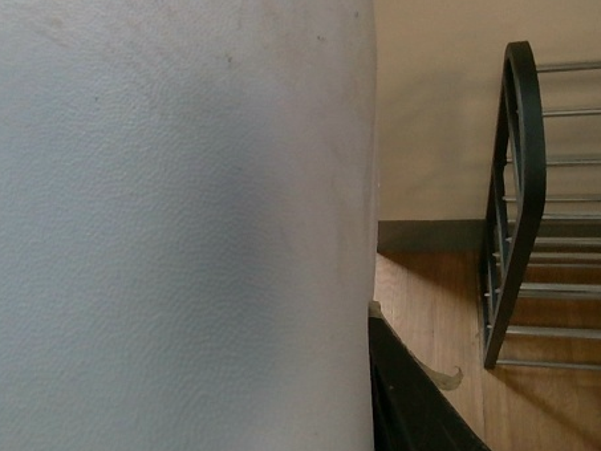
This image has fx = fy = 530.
Ranking the spot at pixel (98, 181) and the spot at pixel (465, 311) by depth, the farther comes out as the spot at pixel (465, 311).
Measured from the camera, the spot at pixel (20, 202) is 0.064 m away.
The photo places the spot at pixel (210, 305) at a depth of 0.063 m.
The photo places the spot at pixel (382, 338) at a depth of 0.076 m.
